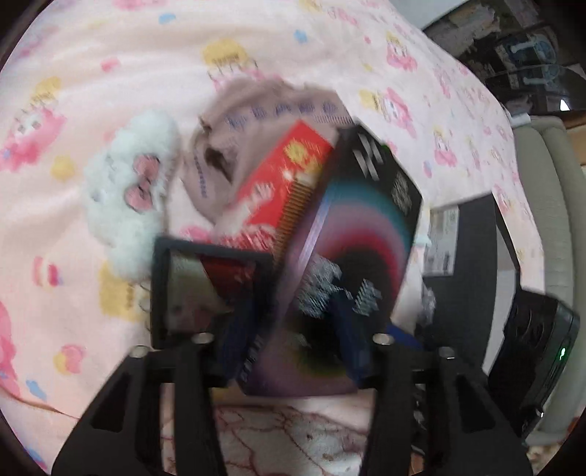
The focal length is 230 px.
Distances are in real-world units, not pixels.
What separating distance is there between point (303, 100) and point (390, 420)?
22.9cm

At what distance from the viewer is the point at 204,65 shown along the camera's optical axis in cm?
14.5

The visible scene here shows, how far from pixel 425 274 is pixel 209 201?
0.27m

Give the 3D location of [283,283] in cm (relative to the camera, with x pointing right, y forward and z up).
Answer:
(-0.4, 11.7, -2.4)

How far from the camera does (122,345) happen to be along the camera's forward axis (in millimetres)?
97

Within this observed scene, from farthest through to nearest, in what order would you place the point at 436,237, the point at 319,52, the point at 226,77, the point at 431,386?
the point at 436,237 → the point at 319,52 → the point at 226,77 → the point at 431,386

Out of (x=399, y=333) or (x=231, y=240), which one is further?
(x=399, y=333)

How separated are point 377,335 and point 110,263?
14.4 cm

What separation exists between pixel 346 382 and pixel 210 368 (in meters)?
0.11

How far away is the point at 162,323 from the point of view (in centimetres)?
11.1

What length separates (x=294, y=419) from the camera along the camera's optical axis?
0.13 meters

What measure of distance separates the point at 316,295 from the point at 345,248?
3.2 centimetres

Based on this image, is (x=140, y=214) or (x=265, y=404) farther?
(x=265, y=404)

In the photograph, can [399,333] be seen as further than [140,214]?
Yes

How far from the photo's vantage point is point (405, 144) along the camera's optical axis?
255 millimetres

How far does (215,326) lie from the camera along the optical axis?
0.09 m

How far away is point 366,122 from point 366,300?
0.20 m

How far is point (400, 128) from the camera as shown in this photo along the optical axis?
0.840 feet

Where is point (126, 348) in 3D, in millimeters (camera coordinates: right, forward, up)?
(-101, 97, -67)

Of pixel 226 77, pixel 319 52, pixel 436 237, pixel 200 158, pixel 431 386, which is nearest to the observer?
pixel 431 386

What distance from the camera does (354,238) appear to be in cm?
13.3

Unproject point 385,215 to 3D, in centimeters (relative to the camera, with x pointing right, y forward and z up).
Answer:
(6.5, 14.6, 1.6)

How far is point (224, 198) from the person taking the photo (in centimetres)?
13.2
